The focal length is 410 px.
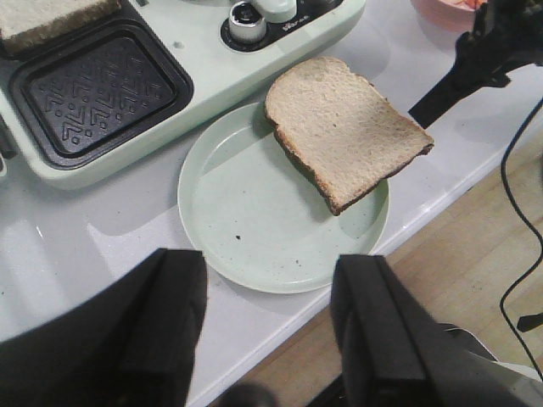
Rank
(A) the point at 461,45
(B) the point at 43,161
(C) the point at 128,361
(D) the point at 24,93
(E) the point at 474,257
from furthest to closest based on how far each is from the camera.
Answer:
(E) the point at 474,257
(D) the point at 24,93
(B) the point at 43,161
(A) the point at 461,45
(C) the point at 128,361

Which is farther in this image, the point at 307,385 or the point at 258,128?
the point at 307,385

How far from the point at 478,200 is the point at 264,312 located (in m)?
1.121

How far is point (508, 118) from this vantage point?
1.380ft

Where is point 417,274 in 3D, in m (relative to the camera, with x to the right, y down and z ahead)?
(0.407, 0.252, 1.176)

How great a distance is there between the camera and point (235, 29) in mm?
373

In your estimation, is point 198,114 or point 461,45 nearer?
point 461,45

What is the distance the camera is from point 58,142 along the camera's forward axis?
1.127ft

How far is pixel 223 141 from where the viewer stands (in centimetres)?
40.1

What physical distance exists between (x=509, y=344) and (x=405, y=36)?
981 mm

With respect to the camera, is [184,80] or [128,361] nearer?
[128,361]

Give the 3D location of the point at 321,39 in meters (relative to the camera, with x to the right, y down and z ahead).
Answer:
(0.047, -0.138, 0.398)

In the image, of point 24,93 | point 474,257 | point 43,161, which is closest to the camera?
point 43,161

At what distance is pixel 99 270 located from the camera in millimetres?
357

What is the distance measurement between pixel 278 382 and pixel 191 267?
104.8 cm

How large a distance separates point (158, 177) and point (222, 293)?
0.414ft

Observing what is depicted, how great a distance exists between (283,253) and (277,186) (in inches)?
2.52

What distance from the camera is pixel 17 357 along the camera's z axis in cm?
6.5

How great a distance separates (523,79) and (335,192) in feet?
0.855

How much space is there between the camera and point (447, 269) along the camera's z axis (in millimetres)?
1180

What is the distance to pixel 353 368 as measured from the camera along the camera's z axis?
8.9 centimetres

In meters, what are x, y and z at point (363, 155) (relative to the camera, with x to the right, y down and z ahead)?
(0.079, -0.025, 0.360)

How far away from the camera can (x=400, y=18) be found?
48.0 cm
